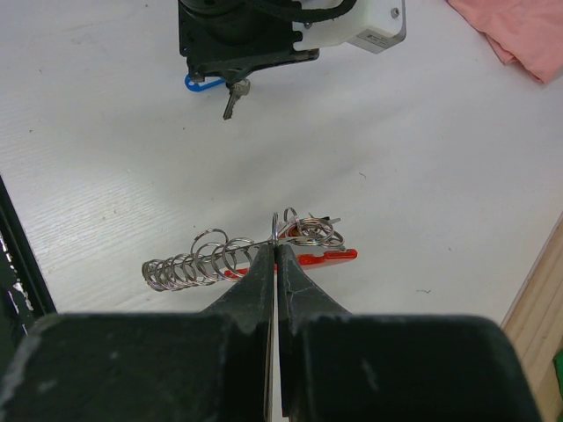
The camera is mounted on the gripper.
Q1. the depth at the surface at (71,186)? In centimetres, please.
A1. 29.1cm

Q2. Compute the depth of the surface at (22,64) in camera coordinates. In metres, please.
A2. 0.303m

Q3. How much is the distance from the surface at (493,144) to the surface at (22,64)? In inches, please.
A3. 20.0in

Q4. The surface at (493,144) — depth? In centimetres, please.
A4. 41.8cm

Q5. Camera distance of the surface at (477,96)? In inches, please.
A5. 16.9in

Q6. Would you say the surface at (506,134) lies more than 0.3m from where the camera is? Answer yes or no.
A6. yes

